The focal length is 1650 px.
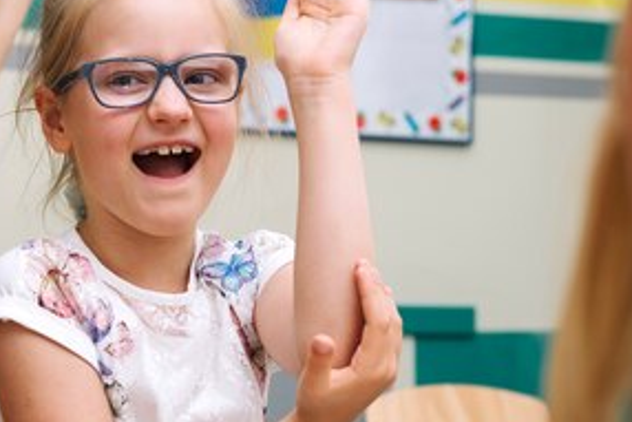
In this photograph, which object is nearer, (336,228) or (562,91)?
(336,228)

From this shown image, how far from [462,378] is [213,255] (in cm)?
250

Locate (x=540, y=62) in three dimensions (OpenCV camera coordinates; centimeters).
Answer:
(57, -38, 426)

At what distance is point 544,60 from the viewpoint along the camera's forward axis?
427 centimetres

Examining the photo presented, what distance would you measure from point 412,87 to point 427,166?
0.20m

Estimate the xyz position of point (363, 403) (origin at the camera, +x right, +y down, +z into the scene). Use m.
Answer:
(0.04, 0.16, 1.36)

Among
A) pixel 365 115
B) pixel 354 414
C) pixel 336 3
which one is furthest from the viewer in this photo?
pixel 365 115

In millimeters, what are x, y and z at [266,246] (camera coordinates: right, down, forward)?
(-53, 37, 1744)

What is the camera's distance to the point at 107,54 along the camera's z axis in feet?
5.42

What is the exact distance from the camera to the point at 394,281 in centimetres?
410

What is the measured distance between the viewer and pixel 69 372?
1.49 m

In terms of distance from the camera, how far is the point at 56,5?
1.73 metres

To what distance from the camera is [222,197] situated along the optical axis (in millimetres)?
3826

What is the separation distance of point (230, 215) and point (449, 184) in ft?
2.03

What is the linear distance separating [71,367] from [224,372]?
0.18 m

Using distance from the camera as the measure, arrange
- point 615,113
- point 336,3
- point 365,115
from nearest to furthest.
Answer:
point 615,113 → point 336,3 → point 365,115

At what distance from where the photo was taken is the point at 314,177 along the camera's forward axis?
1552 millimetres

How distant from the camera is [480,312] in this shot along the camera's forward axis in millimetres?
4185

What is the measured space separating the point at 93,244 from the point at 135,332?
133 mm

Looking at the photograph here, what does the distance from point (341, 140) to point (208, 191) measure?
0.17 metres

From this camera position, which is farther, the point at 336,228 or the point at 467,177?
the point at 467,177

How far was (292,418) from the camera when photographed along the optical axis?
4.36 feet

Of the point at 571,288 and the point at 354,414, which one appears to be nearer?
the point at 571,288
